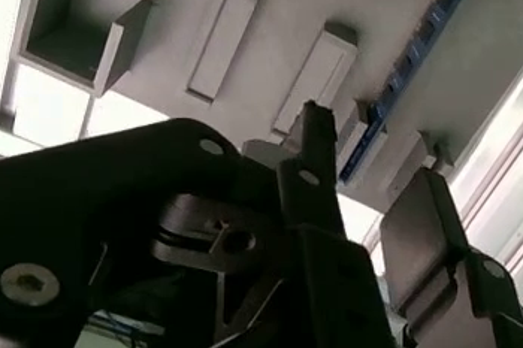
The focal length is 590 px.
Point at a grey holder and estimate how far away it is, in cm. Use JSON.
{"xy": [88, 56], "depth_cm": 25.5}
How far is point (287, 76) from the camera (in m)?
0.27
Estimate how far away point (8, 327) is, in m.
0.06
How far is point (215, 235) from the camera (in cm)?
10.6
